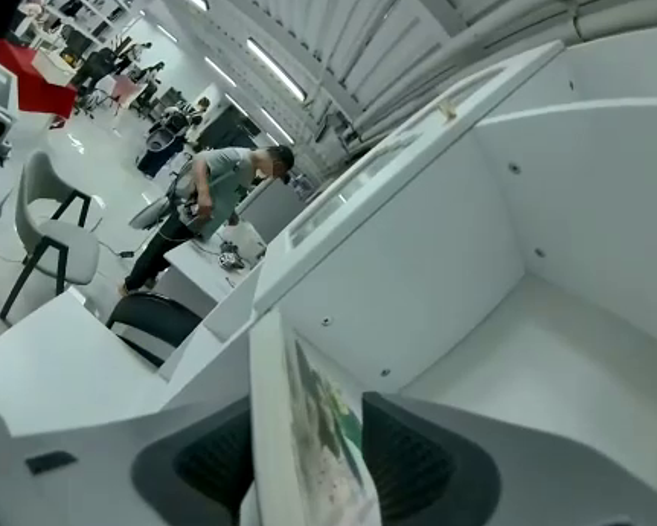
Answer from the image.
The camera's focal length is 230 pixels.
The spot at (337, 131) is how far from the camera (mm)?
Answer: 3335
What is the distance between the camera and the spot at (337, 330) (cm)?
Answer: 26.1
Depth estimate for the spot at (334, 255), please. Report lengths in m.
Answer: 0.234
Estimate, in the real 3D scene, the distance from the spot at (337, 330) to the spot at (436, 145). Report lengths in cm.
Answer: 23.1
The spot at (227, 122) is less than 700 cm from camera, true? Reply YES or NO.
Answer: YES
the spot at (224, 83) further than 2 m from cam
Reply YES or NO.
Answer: YES
